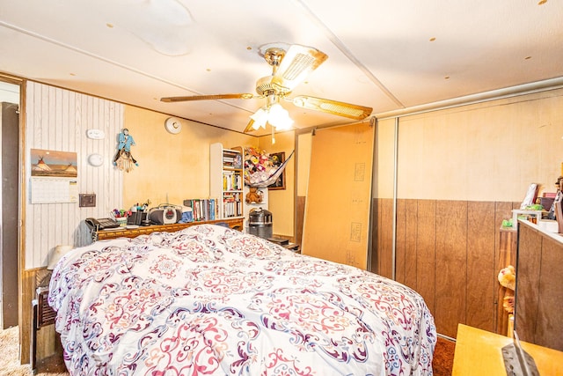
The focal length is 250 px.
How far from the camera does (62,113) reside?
222 centimetres

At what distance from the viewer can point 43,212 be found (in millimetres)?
2131

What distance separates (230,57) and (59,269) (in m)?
2.02

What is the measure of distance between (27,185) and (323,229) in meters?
2.95

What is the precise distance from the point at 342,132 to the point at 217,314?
2641 mm

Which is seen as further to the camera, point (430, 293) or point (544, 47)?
point (430, 293)

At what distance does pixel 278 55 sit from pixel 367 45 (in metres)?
0.56

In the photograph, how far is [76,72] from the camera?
1946 millimetres

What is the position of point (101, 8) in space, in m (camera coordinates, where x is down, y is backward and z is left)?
(-0.91, -1.27, 0.91)

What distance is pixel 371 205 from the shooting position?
3.03 meters

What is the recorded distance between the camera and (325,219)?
3248 millimetres

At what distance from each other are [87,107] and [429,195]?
139 inches

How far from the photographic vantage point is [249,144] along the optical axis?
3.94 metres

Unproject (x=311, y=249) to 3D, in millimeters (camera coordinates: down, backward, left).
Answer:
(818, -3316, -403)

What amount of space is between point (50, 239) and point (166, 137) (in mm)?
1444

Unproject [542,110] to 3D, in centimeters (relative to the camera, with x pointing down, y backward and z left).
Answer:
(-65, -210, -220)

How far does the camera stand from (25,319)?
210 centimetres

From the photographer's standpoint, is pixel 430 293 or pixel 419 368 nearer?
pixel 419 368

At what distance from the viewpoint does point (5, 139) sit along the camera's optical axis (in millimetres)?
2514

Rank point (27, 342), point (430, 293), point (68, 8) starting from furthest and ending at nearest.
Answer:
point (430, 293) → point (27, 342) → point (68, 8)

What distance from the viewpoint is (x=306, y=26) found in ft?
4.55

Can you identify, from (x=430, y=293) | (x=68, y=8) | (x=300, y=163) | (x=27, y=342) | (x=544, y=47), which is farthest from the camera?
(x=300, y=163)

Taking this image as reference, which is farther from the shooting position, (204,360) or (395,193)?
(395,193)
